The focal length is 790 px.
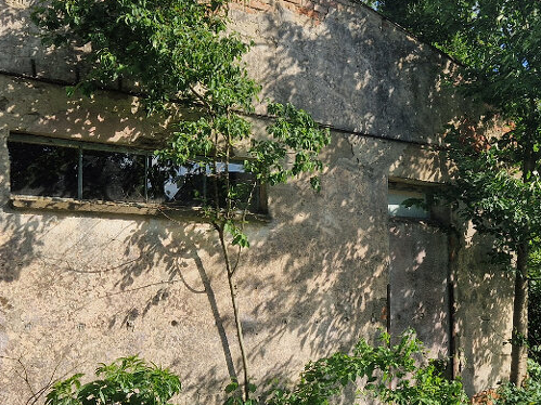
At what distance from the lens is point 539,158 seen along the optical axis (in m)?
7.97

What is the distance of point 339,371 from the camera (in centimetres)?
623

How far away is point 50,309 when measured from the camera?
18.9 feet

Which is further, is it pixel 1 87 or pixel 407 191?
pixel 407 191

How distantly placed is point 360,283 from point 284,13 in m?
2.55

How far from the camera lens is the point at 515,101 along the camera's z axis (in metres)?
7.94

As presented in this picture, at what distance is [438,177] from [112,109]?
139 inches

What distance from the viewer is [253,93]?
625cm

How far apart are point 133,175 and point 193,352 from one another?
56.8 inches

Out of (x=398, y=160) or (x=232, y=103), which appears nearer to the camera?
(x=232, y=103)

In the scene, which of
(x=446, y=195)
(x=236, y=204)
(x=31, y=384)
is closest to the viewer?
(x=31, y=384)

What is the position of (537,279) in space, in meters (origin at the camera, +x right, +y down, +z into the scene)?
(2.99, 0.87, 8.59)

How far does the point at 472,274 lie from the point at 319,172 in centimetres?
245

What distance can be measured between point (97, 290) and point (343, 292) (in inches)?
89.1

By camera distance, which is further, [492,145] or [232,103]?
[492,145]

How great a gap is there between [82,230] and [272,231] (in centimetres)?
161

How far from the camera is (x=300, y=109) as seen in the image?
683 cm

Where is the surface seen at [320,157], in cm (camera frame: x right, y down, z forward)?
(46, -41, 721)

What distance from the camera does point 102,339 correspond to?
5.94m

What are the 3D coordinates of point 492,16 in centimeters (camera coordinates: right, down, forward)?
(229, -192, 798)

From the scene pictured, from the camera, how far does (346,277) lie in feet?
23.7

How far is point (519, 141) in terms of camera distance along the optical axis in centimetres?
805

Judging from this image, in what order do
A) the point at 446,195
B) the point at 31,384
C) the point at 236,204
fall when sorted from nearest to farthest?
the point at 31,384
the point at 236,204
the point at 446,195
